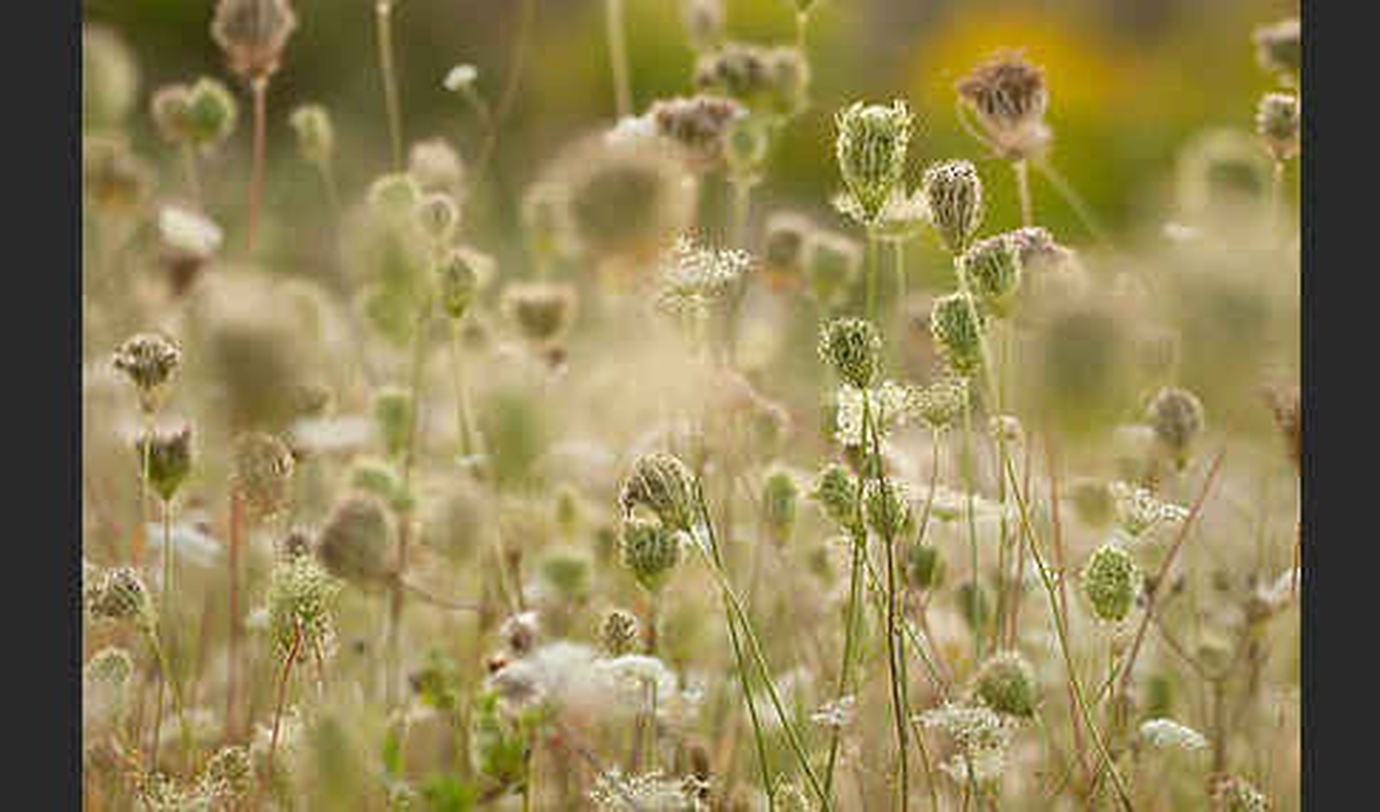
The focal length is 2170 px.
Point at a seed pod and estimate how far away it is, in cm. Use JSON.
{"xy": [873, 151], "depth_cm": 95.6}
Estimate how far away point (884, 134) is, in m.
0.953
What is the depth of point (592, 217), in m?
1.064
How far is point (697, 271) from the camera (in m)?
0.972
